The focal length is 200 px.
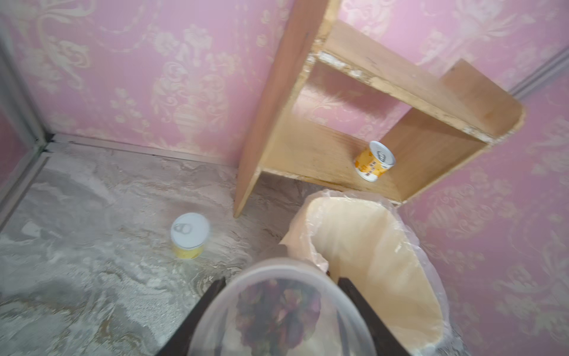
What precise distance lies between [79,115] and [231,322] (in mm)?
635

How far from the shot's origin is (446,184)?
2.517 feet

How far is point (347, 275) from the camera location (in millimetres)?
456

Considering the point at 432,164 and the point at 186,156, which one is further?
the point at 186,156

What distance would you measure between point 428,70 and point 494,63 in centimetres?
18.8

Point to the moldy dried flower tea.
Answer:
(277, 308)

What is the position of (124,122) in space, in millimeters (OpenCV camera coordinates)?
(-397, -123, 503)

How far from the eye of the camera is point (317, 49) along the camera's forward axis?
0.782ft

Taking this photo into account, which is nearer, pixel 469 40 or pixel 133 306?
pixel 133 306

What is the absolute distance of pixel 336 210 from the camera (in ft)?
1.211

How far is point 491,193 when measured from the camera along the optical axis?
0.648 m

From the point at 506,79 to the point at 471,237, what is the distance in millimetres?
471

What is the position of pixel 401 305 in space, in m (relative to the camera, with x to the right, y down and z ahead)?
(0.200, 0.206, 0.336)

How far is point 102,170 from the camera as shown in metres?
0.470

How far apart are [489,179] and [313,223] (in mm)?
738

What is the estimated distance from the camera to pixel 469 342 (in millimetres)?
651

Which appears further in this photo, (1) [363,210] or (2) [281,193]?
(2) [281,193]

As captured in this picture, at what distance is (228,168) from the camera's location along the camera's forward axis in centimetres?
62.1
